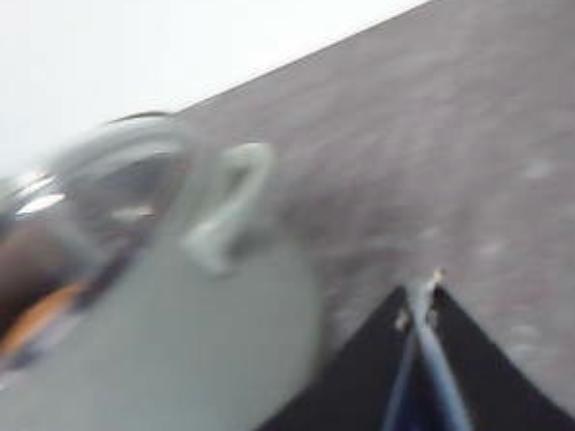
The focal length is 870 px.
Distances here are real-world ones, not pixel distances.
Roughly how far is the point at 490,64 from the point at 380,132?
9.7 centimetres

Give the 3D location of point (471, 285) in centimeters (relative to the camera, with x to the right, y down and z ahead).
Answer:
(9.5, 3.7, 45.1)

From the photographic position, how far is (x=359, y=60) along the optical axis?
0.790 m

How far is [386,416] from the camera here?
0.093 meters

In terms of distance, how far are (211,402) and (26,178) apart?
209 mm

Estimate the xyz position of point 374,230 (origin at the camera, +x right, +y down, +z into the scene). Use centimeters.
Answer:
(5.4, 1.0, 54.9)

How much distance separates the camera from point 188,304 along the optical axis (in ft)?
1.295

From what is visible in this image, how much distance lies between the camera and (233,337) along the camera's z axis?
0.408 meters

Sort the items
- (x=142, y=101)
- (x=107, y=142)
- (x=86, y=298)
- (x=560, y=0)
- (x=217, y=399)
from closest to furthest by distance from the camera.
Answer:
(x=86, y=298) < (x=217, y=399) < (x=107, y=142) < (x=560, y=0) < (x=142, y=101)

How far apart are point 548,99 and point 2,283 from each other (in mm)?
347

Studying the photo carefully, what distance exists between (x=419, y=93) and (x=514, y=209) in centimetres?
20.6

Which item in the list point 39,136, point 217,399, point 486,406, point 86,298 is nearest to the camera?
point 486,406

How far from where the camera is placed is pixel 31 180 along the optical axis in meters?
0.535

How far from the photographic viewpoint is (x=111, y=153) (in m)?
0.516

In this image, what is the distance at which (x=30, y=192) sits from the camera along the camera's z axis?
0.534 meters

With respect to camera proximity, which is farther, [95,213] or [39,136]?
[39,136]

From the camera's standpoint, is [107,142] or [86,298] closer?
[86,298]

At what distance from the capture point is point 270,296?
431mm

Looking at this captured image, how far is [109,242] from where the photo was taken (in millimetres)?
543

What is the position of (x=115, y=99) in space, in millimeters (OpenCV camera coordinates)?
(-192, -132, 1020)

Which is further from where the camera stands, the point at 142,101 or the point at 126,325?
the point at 142,101

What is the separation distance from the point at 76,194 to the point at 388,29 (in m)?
0.387
